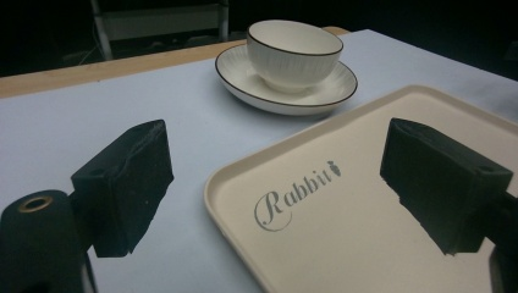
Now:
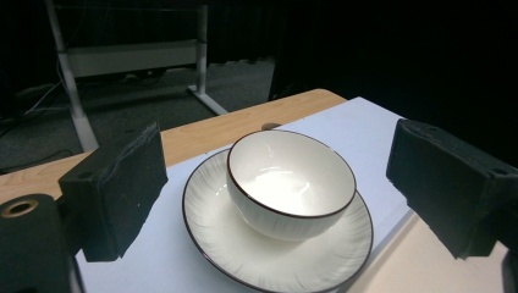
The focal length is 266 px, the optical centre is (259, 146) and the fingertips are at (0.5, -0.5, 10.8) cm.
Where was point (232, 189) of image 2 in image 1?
[255, 46]
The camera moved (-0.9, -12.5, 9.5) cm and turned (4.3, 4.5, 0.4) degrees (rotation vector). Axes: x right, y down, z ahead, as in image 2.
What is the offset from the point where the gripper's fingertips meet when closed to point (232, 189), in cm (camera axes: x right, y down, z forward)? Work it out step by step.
In image 1: (255, 46)
Lens distortion: small
With the camera's turn undone = (255, 46) rotated by (-4.3, -4.5, -0.4) degrees = (234, 68)
Disparity in y = 68 − 189 = -121 px
Pixels from centre = 68 − 146 = -78 px
Depth = (focal length × move down − pixels from centre × move ahead) ÷ disparity = (266 × (-12.5) − (-78) × 9.5) ÷ (-121) = (-3325 − (-741)) ÷ (-121) = -2584 ÷ (-121) = 21.4 cm
Right of the camera = (x − centre x) × depth ÷ focal length = (232 − 259) × 21.4 ÷ 266 = -2.2 cm
Down from the camera = (y − centre y) × depth ÷ focal length = (189 − 146) × 21.4 ÷ 266 = 3.5 cm
From the fingertips = (right, down, depth) − fingertips = (-2.2, 3.5, 21.4) − (0.5, -0.5, 10.8) = (-2.7, 4.0, 10.6) cm
Between the fingers? no
